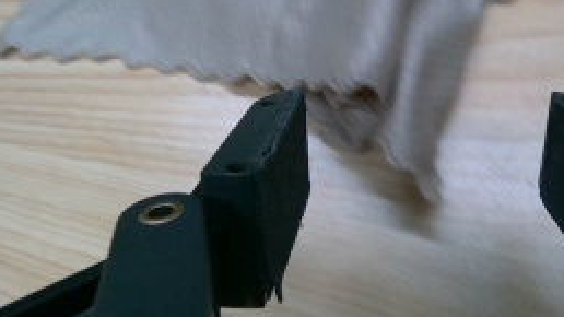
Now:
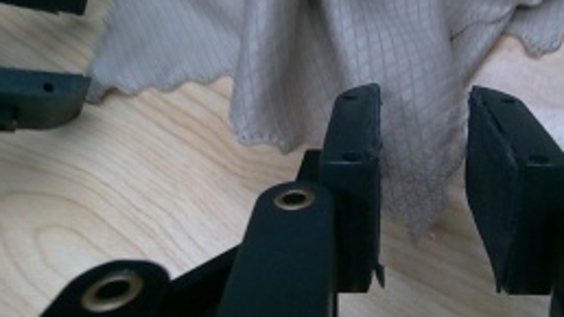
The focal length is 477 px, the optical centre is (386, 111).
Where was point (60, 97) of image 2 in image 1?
moved
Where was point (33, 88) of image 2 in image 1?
moved
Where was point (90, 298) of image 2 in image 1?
on the gripper
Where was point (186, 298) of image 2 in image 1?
on the gripper
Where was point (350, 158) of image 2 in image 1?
on the gripper
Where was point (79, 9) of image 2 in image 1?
moved
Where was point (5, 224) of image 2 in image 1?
out of view
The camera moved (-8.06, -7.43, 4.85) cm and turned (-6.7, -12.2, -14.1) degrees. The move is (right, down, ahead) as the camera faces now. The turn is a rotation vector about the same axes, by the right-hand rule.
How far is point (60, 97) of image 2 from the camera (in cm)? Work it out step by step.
Same point in image 1: it moved, so can't triangulate
Depth by eye ≈ 14.8 cm
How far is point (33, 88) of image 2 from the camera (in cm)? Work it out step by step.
Same point in image 1: it moved, so can't triangulate
Depth by eye ≈ 14.3 cm
